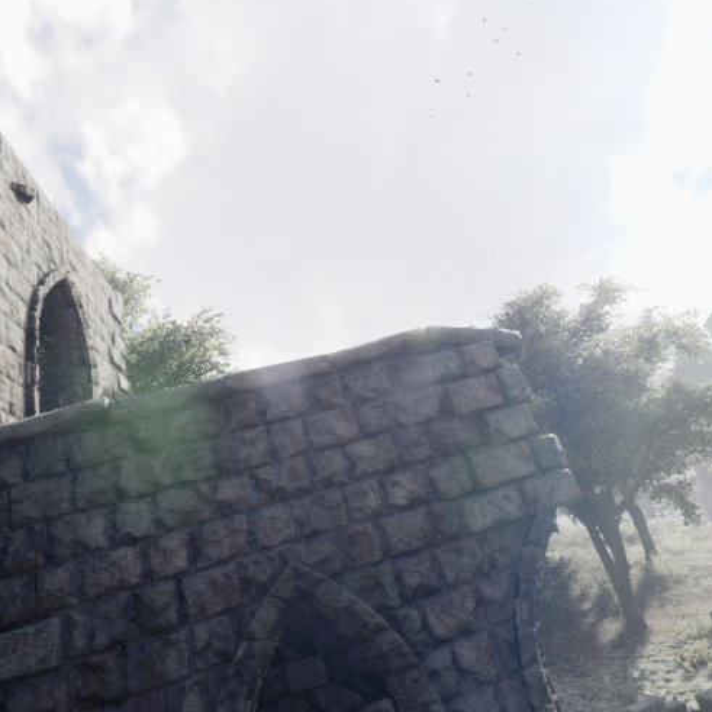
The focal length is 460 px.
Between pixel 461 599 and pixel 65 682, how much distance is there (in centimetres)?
361

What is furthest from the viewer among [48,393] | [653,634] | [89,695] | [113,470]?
[653,634]

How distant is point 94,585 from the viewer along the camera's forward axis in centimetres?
443

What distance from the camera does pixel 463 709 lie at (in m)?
4.30

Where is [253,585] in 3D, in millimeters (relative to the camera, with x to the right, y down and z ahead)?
(-985, 2198, 4541)

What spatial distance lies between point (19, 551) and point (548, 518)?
17.3ft

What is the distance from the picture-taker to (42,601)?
4343 mm

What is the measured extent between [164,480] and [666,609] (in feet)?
51.7

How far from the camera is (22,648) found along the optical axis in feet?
13.6

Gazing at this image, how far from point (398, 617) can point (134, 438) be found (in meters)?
3.24

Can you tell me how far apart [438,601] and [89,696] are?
10.5 ft

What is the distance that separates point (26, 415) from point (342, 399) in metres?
3.93

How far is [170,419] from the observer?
5106 mm

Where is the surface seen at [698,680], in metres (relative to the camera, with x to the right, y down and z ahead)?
(7.63, 7.23, 10.52)

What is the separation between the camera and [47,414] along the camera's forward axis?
4985 mm

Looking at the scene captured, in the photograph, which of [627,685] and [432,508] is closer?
[432,508]

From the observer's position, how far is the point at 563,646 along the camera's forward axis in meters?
13.8

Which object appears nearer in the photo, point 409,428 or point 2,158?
point 409,428

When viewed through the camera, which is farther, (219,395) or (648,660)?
(648,660)

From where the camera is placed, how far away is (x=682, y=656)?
1144cm

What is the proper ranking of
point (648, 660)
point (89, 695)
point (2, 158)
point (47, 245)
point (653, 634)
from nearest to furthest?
point (89, 695)
point (2, 158)
point (47, 245)
point (648, 660)
point (653, 634)

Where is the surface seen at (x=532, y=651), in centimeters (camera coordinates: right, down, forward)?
(169, 282, 450)

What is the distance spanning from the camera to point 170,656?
426 cm
